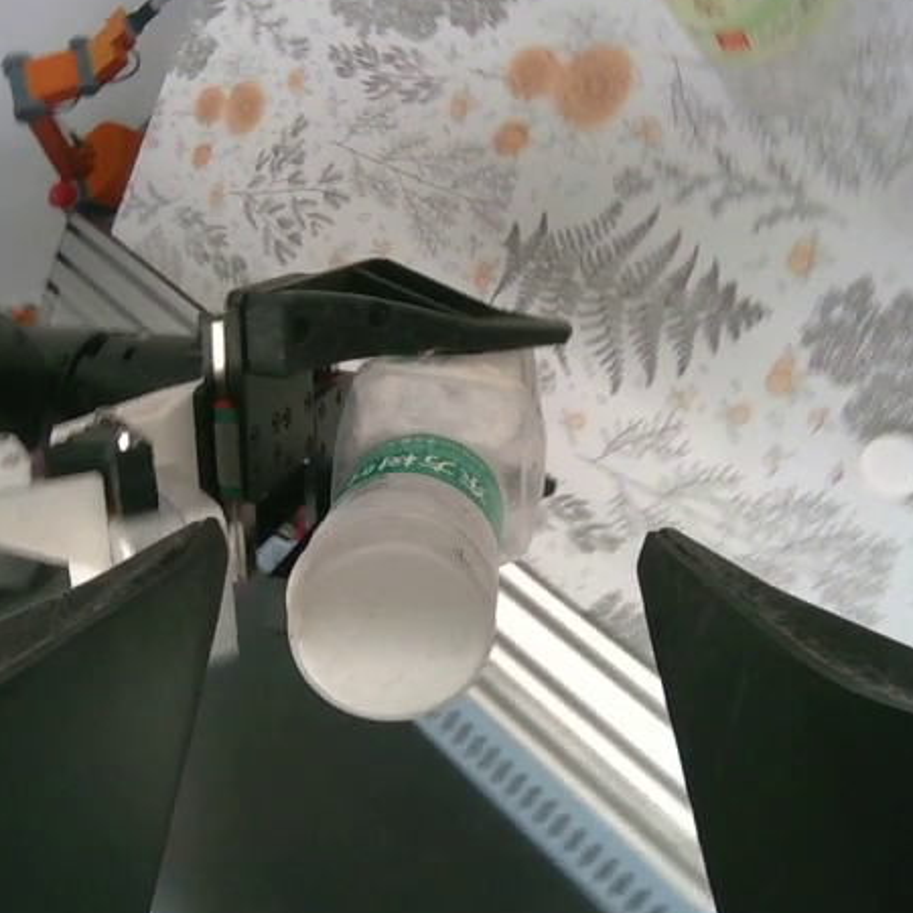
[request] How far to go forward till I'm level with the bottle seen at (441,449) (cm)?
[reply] about 4.3 centimetres
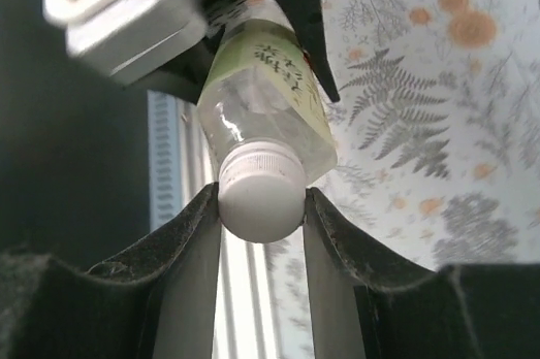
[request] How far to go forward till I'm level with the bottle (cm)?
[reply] about 2.8 centimetres
